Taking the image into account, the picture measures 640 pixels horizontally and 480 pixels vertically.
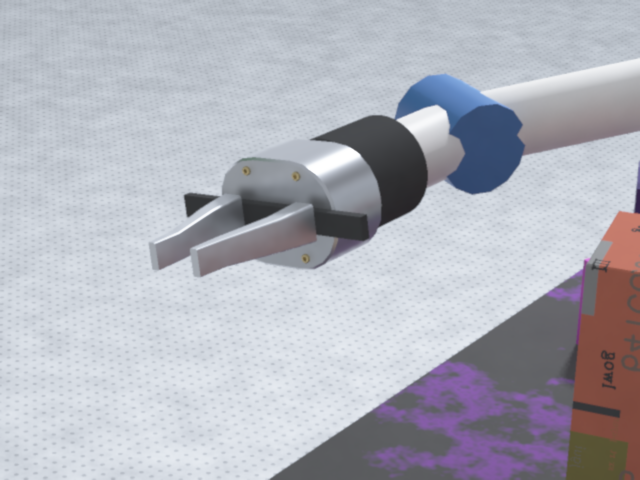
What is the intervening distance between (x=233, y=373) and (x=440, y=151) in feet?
5.499

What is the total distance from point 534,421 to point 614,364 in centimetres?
27.1

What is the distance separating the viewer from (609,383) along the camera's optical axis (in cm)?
82.7

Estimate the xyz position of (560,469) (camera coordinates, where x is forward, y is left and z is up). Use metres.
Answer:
(1.034, -0.145, -0.138)

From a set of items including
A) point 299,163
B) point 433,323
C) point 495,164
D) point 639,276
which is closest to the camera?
point 639,276

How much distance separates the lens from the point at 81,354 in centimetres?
265.8

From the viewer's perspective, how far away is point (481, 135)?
0.988 metres

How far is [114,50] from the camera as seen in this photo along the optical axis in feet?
13.520

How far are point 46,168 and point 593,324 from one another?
2661mm

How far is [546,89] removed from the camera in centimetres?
100.3

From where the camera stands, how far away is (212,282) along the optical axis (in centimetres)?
291.5

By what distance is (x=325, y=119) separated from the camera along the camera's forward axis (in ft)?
12.138

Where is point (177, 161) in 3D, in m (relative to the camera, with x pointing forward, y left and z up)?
(3.442, 0.285, 0.157)

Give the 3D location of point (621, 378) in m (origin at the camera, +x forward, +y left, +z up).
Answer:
(0.824, -0.144, -0.066)

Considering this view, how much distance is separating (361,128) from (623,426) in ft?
0.722

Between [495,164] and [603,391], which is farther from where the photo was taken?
[495,164]

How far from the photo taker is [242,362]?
2648mm

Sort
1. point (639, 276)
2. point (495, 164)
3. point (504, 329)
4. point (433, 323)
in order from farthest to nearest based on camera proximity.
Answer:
point (433, 323) > point (504, 329) > point (495, 164) > point (639, 276)

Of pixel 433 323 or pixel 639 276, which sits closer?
pixel 639 276

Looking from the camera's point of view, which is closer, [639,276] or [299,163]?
[639,276]

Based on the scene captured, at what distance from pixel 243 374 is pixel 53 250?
0.572 meters

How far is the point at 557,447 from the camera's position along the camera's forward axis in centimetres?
105.8

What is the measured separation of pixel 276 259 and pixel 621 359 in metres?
0.194
